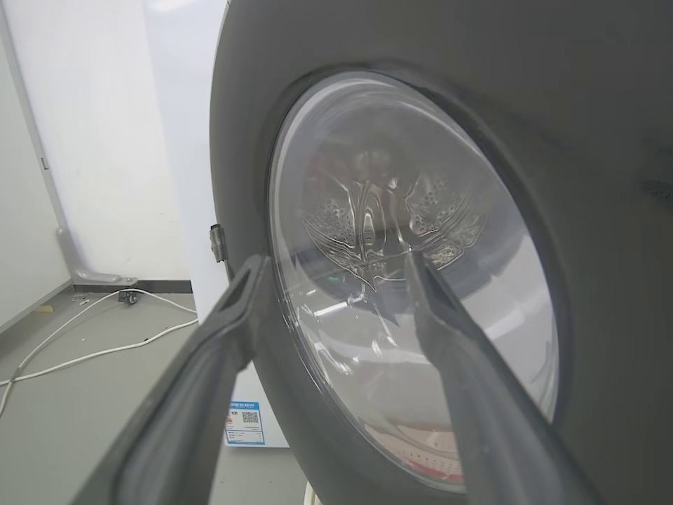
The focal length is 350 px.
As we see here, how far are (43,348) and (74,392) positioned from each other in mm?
255

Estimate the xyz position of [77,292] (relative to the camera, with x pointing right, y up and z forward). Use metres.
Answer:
(-0.912, -0.142, 1.229)

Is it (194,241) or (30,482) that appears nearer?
(194,241)

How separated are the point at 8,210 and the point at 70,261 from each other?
0.840 ft

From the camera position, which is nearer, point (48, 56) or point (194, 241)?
point (194, 241)

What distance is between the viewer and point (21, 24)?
897 mm

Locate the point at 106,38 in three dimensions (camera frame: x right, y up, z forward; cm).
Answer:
(-62.0, 57.5, 91.0)

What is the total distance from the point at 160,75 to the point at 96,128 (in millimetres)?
814

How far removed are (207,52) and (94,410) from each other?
2.655 ft

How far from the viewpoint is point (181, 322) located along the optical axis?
42.63 inches

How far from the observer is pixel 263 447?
684 mm

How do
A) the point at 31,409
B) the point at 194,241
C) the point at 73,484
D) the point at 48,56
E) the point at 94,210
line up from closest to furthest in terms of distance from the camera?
the point at 194,241
the point at 73,484
the point at 31,409
the point at 48,56
the point at 94,210

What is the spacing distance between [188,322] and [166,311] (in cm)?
11.4

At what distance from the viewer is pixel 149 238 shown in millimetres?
1154

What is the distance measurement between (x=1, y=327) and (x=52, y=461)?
19.74 inches

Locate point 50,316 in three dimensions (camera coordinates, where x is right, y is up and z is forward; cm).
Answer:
(-92.7, -20.8, 112.5)

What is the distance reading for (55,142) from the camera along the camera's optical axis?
1031 millimetres

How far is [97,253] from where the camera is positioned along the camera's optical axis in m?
1.18

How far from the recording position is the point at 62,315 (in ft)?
3.71

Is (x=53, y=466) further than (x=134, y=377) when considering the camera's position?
No

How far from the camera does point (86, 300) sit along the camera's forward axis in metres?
1.20

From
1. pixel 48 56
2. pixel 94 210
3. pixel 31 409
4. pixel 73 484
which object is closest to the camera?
pixel 73 484

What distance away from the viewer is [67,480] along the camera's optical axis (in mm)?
635
